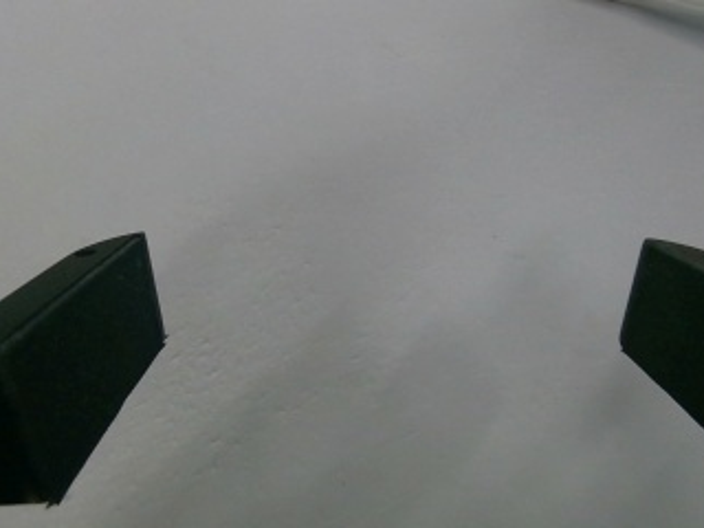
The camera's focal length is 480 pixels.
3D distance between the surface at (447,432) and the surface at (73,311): 90 mm
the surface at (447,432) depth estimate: 120 mm
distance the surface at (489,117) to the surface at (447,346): 83 mm
